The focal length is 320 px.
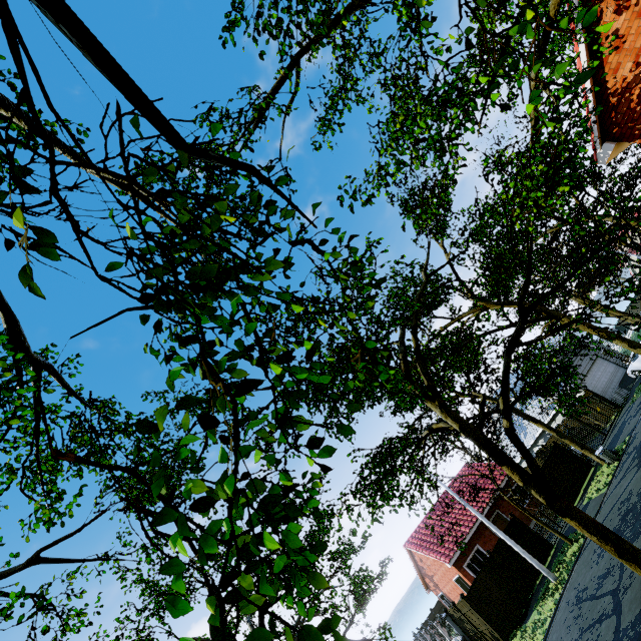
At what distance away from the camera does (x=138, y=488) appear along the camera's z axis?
12938 millimetres

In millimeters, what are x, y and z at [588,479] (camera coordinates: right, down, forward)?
(18469, 10943, 22094)

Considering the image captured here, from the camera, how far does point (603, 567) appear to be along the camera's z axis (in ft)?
41.5

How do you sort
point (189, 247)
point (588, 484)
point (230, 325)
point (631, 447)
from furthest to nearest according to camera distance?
1. point (588, 484)
2. point (631, 447)
3. point (230, 325)
4. point (189, 247)

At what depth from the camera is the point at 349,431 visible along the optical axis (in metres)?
2.27

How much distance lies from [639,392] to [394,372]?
3108 cm

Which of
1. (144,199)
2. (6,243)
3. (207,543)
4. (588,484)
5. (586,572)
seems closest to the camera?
(207,543)

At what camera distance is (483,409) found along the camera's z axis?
10.2 metres

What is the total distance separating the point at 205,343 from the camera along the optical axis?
2082mm

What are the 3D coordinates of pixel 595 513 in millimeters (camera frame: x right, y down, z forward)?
(14770, 10358, 17219)

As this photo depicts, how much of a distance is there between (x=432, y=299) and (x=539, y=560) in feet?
54.8

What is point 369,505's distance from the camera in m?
9.65

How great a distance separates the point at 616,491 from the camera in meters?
16.4

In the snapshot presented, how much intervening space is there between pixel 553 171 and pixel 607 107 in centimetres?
667

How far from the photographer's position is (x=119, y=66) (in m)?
1.56

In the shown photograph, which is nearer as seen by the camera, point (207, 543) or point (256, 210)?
point (207, 543)

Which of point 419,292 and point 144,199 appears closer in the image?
point 144,199

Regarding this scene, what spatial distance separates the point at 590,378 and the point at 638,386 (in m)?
5.25

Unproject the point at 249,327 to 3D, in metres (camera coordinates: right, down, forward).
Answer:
(-0.49, 0.05, 2.23)

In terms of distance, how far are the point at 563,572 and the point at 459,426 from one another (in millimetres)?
13966

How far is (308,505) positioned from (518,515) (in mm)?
30383

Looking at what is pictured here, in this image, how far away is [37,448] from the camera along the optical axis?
711cm

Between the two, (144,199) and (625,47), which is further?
(625,47)
